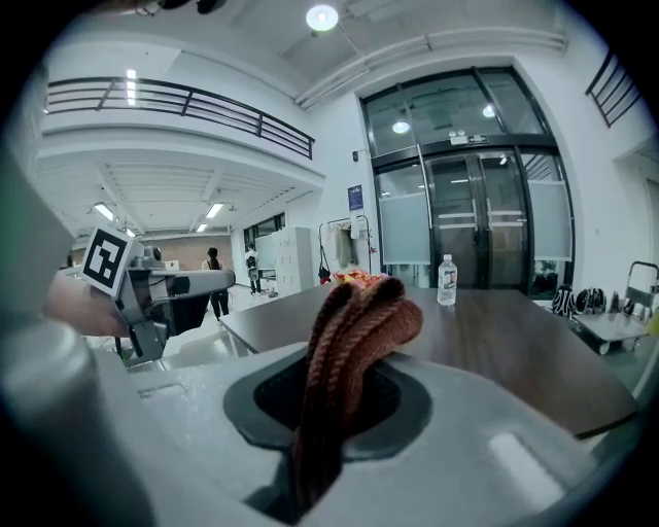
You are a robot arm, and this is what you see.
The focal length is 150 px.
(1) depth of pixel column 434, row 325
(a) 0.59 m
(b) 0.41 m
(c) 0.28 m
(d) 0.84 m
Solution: b
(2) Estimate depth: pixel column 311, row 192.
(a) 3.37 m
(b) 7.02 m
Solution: a
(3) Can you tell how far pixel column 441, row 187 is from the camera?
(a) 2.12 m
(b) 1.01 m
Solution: a
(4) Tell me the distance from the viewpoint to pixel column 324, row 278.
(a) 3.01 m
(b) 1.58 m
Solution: a
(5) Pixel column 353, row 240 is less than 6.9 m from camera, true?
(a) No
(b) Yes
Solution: b
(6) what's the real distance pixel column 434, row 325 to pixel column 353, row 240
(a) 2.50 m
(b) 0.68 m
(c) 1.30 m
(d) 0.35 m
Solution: a
